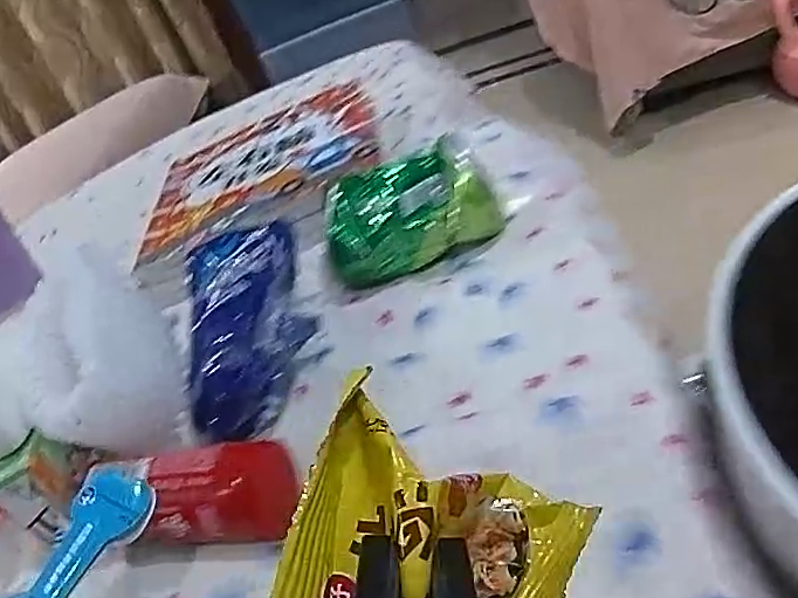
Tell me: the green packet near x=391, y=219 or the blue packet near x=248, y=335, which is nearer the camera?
the blue packet
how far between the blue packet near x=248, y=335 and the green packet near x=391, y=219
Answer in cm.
~9.4cm
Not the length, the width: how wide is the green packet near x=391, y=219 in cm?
My estimate is 7.8cm.
